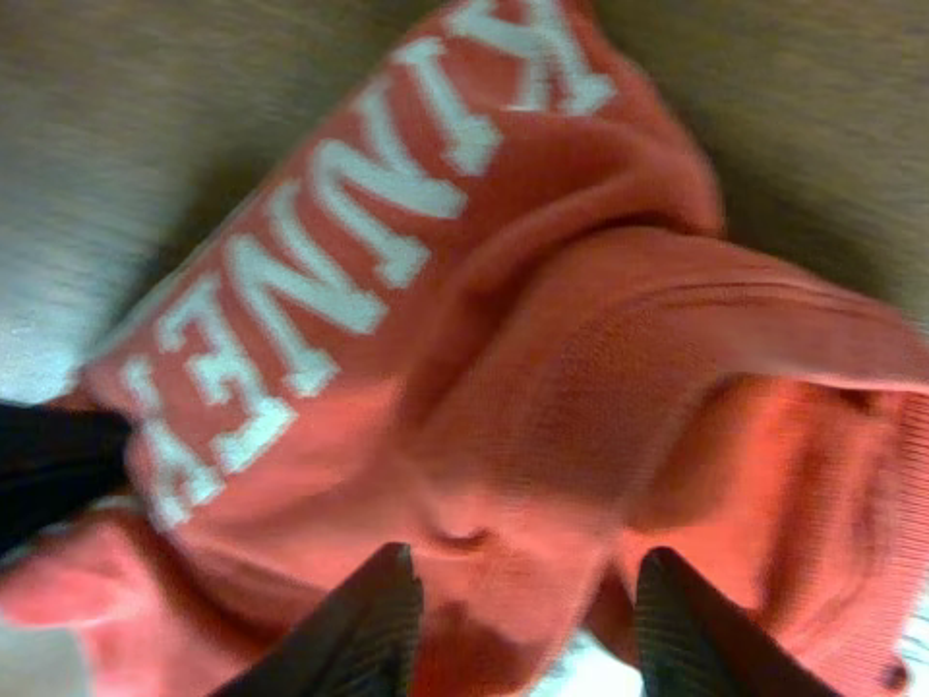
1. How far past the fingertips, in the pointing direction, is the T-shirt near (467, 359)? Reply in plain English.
It's 1.4 inches.
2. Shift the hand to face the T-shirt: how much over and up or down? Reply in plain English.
0.4 inches to the left and 0.7 inches up should do it.
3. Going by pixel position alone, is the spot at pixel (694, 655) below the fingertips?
Yes.
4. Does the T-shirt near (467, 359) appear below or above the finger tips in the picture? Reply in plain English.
The T-shirt near (467, 359) appears above the finger tips in the picture.
